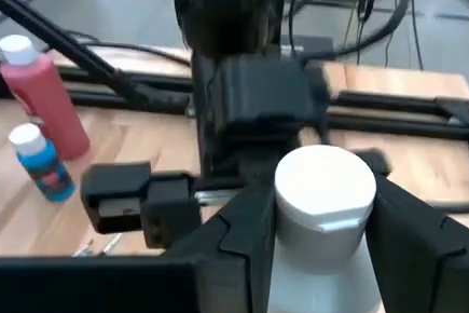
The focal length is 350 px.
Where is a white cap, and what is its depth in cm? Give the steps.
Pixel: (17, 48)
Opposite edges: (11, 35), (26, 65)
Size in the image = √((26 − 11)² + (65 − 35)²) = 34 px
True size ≈ 3.5 cm
Depth = focal length × true size / size in the image = 350 × 3.5 / 34 = 36.0 cm
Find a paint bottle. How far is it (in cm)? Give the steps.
Pixel: (29, 71)
Opposite edges: (8, 35), (78, 156)
Size in the image = √((78 − 8)² + (156 − 35)²) = 140 px
True size ≈ 16.3 cm
Depth = focal length × true size / size in the image = 350 × 16.3 / 140 = 40.8 cm
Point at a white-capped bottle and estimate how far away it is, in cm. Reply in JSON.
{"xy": [323, 286], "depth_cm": 9.8}
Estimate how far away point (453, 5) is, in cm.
297.2
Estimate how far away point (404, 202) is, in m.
0.082
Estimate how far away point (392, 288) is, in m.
0.082
